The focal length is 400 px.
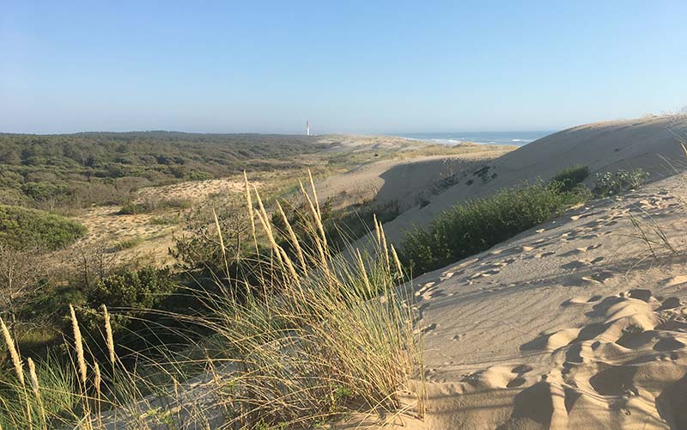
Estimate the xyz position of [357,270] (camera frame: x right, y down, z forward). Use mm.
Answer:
(109, 424, 3035)

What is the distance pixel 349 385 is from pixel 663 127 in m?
17.0

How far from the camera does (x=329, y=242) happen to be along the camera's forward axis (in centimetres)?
966

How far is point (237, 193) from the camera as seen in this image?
89.0ft

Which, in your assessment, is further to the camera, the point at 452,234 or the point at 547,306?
the point at 452,234

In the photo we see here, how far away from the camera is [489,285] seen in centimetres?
434

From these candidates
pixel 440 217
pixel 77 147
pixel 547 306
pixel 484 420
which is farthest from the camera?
pixel 77 147

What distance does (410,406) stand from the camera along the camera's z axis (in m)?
2.16

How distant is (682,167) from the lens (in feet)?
29.4

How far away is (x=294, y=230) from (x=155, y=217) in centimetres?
1467

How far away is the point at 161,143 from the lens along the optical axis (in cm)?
7431

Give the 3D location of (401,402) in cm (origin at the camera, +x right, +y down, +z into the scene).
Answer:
(32, 104, 221)

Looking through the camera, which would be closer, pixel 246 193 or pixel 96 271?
pixel 246 193

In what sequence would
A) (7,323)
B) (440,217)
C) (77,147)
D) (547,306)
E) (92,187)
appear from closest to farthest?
1. (547,306)
2. (7,323)
3. (440,217)
4. (92,187)
5. (77,147)

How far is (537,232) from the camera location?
639cm

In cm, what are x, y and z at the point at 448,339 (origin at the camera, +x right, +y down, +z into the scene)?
(85, 100, 320)

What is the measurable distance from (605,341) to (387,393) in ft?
4.81

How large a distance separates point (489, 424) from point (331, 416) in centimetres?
82

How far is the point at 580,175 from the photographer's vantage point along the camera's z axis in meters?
11.4

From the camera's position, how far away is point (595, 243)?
467 centimetres

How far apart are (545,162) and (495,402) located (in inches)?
624

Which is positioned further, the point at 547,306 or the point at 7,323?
the point at 7,323

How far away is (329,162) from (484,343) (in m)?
47.3
